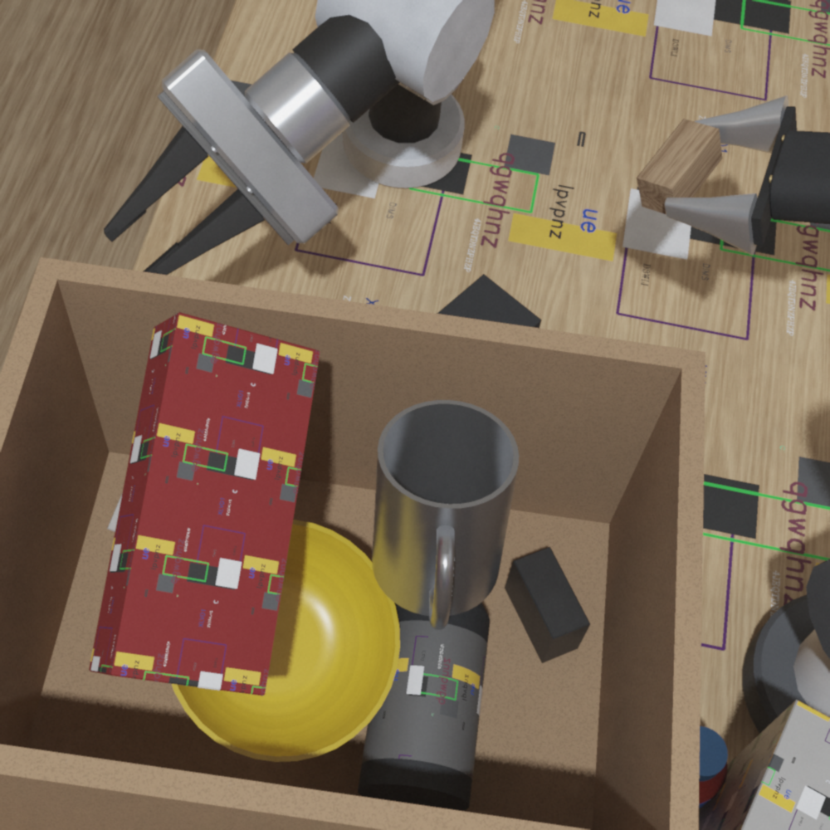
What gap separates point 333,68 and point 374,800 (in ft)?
1.441

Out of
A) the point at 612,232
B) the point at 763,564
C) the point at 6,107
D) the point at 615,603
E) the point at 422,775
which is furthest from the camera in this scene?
the point at 6,107

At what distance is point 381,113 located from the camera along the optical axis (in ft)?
3.447

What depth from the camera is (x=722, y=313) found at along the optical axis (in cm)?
104.8

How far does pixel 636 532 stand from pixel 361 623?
0.186 m

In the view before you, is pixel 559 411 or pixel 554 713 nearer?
pixel 559 411

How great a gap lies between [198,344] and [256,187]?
18.0 centimetres

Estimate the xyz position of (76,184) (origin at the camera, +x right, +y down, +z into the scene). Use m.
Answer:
(-0.504, -0.343, 1.912)

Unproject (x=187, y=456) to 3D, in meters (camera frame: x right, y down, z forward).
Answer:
(-0.119, 0.022, 0.670)

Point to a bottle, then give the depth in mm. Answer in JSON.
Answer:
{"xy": [429, 714], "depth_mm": 762}

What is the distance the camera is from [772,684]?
857mm

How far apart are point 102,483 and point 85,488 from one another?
0.137 ft

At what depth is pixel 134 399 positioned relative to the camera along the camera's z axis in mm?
872

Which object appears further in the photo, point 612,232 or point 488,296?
point 612,232

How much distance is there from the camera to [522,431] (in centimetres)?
84.3

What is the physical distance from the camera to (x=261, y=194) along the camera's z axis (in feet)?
2.707

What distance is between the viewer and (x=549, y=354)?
761 mm

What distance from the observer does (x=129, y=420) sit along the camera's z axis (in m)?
0.899
